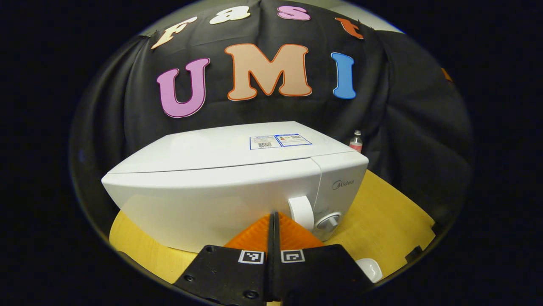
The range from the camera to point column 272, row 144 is 17.9 centimeters.
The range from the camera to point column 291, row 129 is 26.6 centimeters.
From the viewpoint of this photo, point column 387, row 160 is 69.2 centimeters away.
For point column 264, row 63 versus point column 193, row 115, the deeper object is point column 193, row 115.
